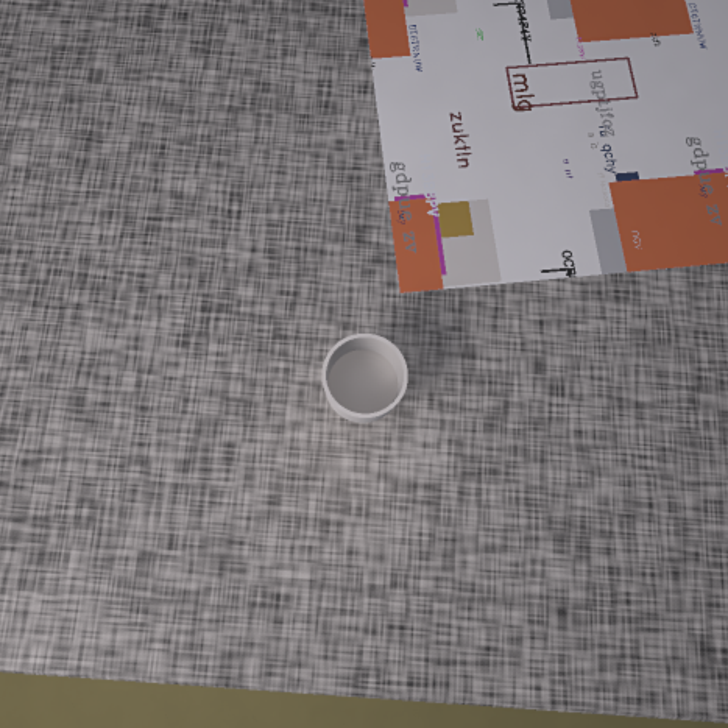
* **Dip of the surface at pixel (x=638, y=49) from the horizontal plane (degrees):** 0
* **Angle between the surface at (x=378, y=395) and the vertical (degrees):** 90
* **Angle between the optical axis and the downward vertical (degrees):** 13
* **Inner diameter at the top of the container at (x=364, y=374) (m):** 0.04
